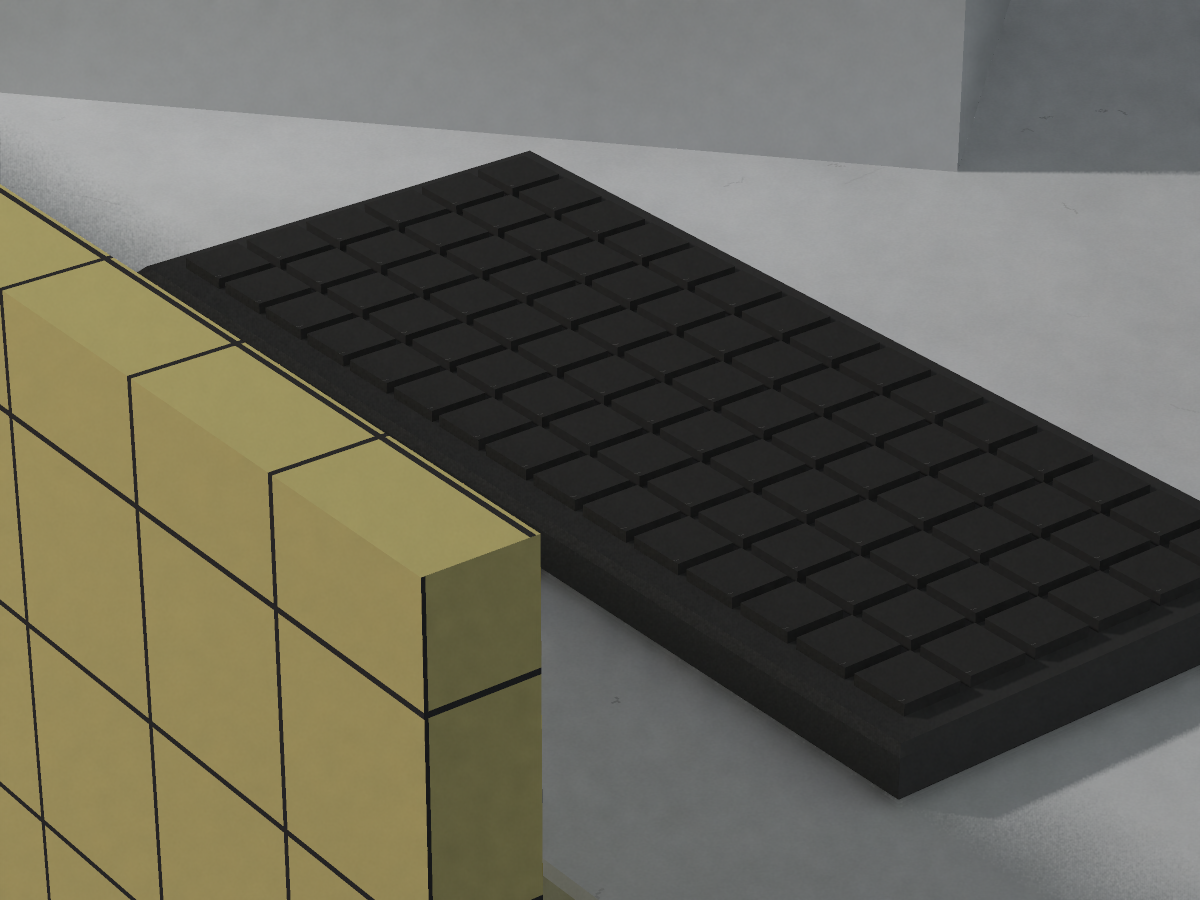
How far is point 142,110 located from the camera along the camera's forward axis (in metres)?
1.130

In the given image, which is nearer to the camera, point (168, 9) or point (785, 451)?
point (785, 451)

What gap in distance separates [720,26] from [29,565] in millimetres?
510

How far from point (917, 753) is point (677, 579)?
84mm

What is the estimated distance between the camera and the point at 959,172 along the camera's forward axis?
1.090 m

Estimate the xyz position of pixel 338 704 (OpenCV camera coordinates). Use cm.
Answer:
(-3.7, 3.6, 53.9)

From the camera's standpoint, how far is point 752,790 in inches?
31.57

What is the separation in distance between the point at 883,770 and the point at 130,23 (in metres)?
0.427

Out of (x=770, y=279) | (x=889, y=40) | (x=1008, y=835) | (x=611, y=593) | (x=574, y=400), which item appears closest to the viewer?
(x=1008, y=835)

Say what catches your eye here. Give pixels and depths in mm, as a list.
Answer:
- keyboard [732,463]: 896 mm

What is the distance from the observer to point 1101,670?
82.2 centimetres

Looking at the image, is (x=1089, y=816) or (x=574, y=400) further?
(x=574, y=400)

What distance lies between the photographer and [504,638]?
20.62 inches

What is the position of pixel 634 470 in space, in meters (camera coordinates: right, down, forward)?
(0.008, 0.005, 0.893)

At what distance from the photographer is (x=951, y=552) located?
0.858 meters

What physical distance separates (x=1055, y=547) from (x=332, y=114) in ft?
1.121

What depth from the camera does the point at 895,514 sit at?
2.883 feet

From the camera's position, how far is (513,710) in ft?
1.739
